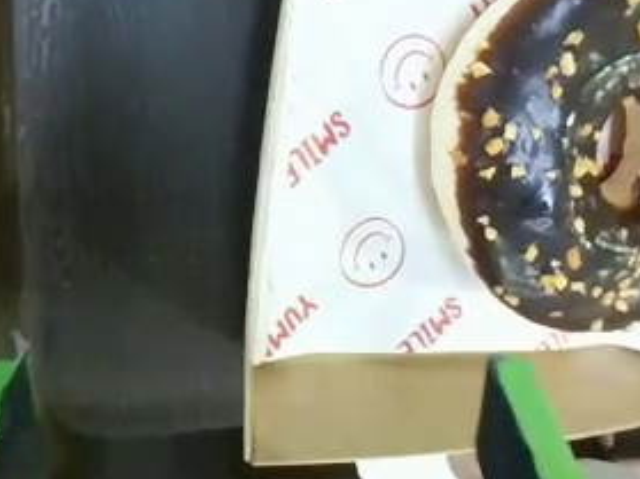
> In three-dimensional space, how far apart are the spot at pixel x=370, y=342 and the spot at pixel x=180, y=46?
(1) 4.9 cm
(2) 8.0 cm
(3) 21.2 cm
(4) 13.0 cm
(2) 8.0 cm
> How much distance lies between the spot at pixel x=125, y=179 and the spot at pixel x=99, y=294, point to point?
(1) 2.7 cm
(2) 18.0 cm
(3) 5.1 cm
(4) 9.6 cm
(1) 2.7 cm
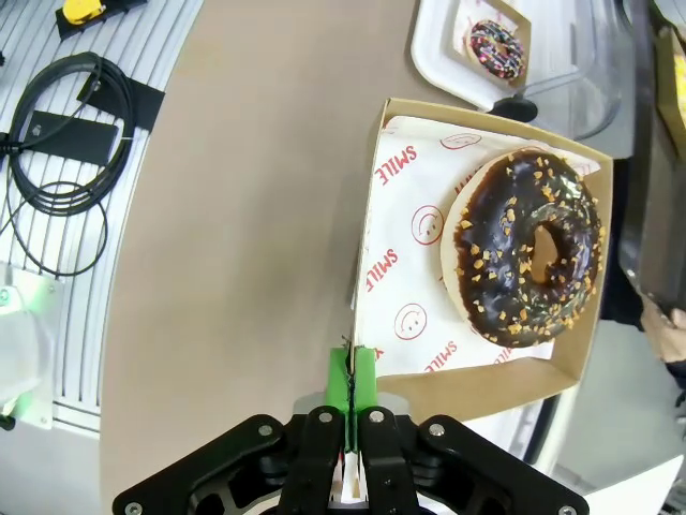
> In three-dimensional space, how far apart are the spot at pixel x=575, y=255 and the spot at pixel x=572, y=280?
1.2 cm
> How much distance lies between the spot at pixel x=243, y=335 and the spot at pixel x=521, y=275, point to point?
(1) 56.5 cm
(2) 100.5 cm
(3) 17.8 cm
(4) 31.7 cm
(4) 31.7 cm
